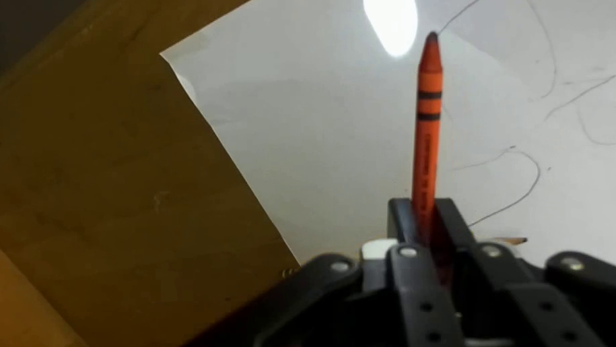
How far into the scene is the spot at column 81, row 71, counting from the camera?
A. 0.218 m B. 0.529 m C. 0.824 m D. 0.340 m
D
For this photo, is the sheet at column 307, row 133 or the red-orange crayon at column 427, row 146 closer to the camera?
A. the red-orange crayon B. the sheet
A
How far is the spot at column 66, row 199 from me, looking through this camera?
A. 0.443 m B. 0.213 m
A
I'd like the distance from the camera to the spot at column 594, row 27.
A. 0.332 m B. 0.185 m
B
What is the distance between the camera and the spot at column 435, row 336?
A. 0.052 m B. 0.252 m C. 0.088 m D. 0.149 m
C
How far off is the spot at column 596, row 46 from whoever took this picture?
A. 0.086 m B. 0.040 m C. 0.188 m D. 0.410 m
C
Compare the depth of the spot at column 496, row 254 and the spot at column 200, row 219; which is closer to the camera?
A. the spot at column 200, row 219 B. the spot at column 496, row 254
B
